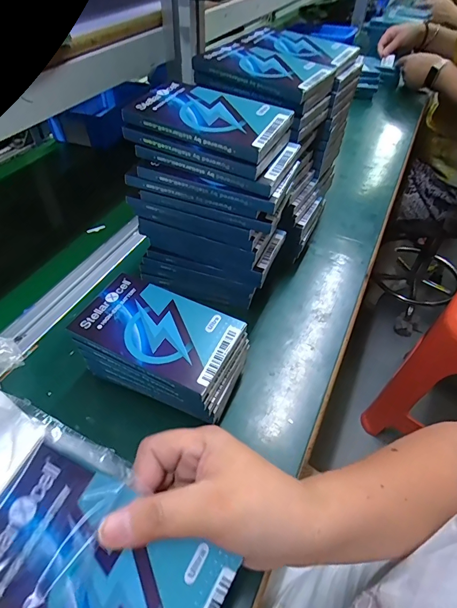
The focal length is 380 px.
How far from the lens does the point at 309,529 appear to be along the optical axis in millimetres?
217

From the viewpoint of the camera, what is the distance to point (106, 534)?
0.622 ft

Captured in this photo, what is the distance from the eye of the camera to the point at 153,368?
0.301 meters

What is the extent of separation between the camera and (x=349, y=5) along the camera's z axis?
1.453 m

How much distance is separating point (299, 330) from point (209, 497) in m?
0.252

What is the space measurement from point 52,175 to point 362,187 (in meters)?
0.613

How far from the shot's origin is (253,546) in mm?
207

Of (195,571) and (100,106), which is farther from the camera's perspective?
(100,106)

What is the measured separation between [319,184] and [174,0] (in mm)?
276

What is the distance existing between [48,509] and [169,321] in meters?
0.166

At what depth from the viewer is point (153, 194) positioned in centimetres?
36.6

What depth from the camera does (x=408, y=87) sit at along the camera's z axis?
3.113ft

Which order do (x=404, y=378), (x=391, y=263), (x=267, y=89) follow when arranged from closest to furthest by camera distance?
(x=267, y=89)
(x=404, y=378)
(x=391, y=263)

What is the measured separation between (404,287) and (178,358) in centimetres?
134.8

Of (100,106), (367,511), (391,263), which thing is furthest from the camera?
(391,263)

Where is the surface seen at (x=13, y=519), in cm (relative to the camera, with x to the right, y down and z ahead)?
(-10.5, 10.5, 18.6)

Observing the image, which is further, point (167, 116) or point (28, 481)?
point (167, 116)

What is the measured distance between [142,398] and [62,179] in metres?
0.617

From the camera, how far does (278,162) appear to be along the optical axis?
34.4 centimetres

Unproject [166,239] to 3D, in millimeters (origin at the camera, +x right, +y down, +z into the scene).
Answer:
(-66, -68, 404)

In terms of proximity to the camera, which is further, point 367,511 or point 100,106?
point 100,106

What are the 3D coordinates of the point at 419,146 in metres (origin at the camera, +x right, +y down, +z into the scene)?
(0.519, -0.428, 1.034)

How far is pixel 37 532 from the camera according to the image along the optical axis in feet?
0.621
